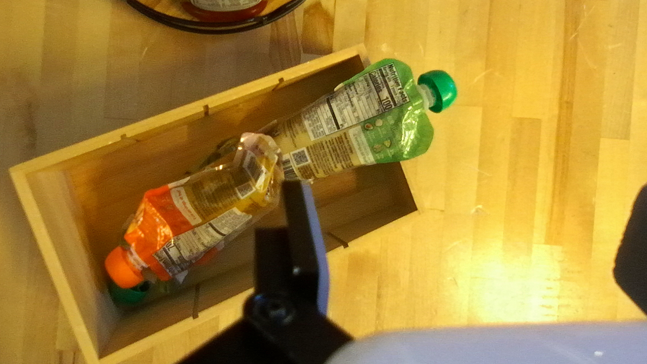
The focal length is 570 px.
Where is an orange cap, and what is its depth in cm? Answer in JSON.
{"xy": [124, 274], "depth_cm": 42.8}
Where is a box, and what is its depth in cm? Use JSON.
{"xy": [81, 184], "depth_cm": 48.5}
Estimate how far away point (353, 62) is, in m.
0.457
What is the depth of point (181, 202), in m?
0.429
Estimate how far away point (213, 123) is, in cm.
49.5
